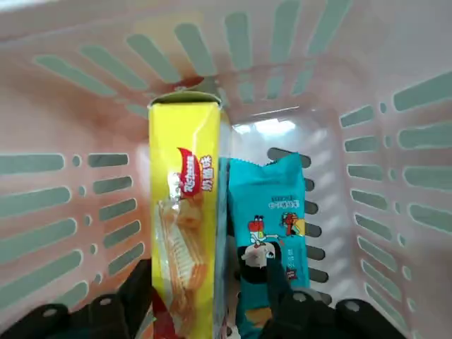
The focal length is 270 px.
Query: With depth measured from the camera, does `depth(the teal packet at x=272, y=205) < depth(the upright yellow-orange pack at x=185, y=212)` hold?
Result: No
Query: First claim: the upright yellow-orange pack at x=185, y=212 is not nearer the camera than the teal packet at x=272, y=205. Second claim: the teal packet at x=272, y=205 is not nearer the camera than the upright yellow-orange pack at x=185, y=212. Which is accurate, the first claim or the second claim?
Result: The second claim
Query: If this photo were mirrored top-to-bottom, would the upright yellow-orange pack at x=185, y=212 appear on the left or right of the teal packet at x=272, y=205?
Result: Left
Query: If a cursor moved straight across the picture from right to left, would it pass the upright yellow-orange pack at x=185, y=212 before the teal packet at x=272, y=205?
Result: No
